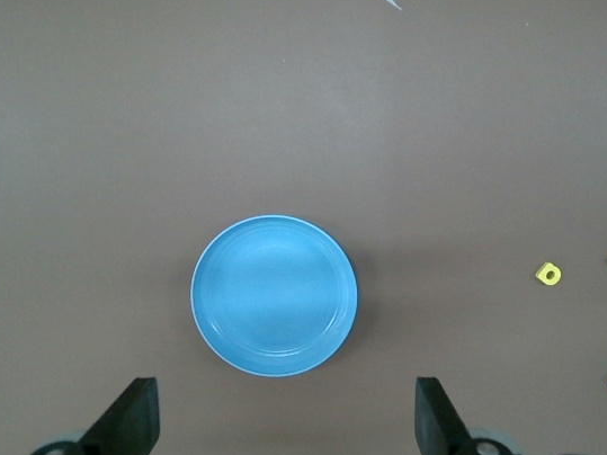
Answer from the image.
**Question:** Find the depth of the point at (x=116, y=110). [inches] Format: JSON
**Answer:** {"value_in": 20.5}

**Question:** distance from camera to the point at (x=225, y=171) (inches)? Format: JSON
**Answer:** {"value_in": 20.7}

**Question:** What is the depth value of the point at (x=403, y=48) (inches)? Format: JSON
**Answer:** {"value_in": 19.8}

